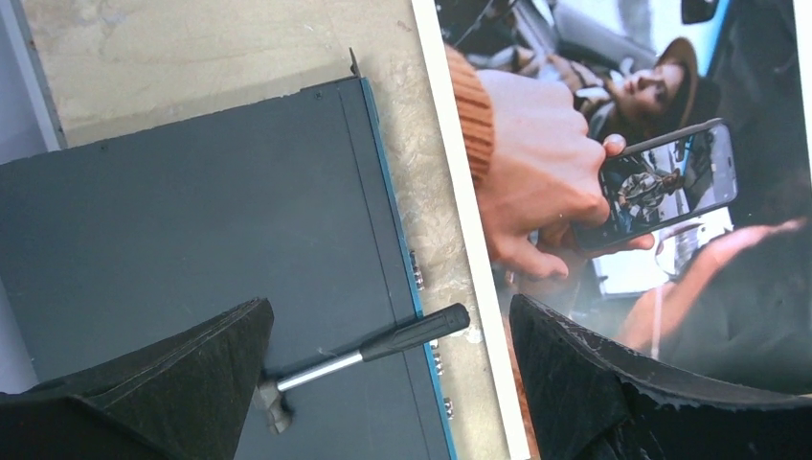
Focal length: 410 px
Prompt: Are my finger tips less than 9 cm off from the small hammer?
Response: No

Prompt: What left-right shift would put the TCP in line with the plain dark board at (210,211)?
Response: Left: 13.4 cm

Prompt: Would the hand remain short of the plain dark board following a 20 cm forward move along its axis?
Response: No

